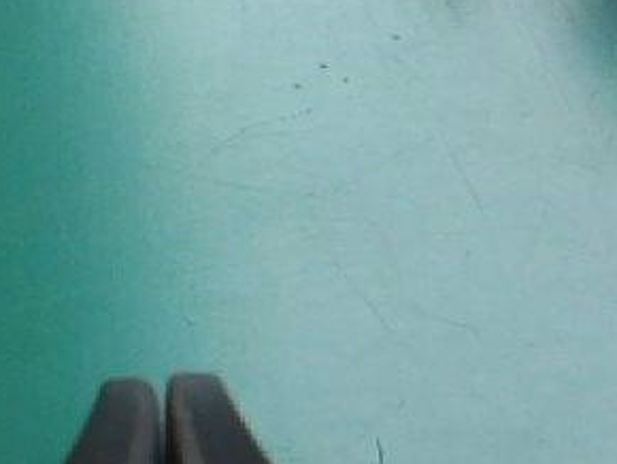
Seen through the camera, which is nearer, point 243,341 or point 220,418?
point 220,418

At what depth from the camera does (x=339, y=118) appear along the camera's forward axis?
359mm

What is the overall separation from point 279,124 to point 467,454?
0.128 meters

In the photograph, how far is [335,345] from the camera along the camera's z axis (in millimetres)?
304

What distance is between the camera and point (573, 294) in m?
0.316

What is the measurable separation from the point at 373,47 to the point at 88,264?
13.4 cm

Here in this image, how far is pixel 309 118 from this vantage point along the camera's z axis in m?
0.359

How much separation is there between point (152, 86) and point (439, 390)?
14.9 cm

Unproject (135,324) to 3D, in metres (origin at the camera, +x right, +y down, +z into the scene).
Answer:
(-0.051, 0.027, 0.306)

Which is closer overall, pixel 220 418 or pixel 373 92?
pixel 220 418

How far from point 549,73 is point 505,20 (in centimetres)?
3.0

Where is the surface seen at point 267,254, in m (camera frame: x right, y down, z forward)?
(-0.013, 0.007, 0.323)

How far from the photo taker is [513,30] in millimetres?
387

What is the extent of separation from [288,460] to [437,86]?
0.489 feet

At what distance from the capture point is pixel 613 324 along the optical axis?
0.310 metres

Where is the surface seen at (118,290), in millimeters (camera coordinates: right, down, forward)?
(-57, 18, 314)

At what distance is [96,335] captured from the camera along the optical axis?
0.303 metres

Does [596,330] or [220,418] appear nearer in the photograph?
[220,418]

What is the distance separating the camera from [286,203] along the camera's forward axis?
0.336 m

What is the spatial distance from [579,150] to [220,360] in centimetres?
13.7

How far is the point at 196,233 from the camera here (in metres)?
0.328
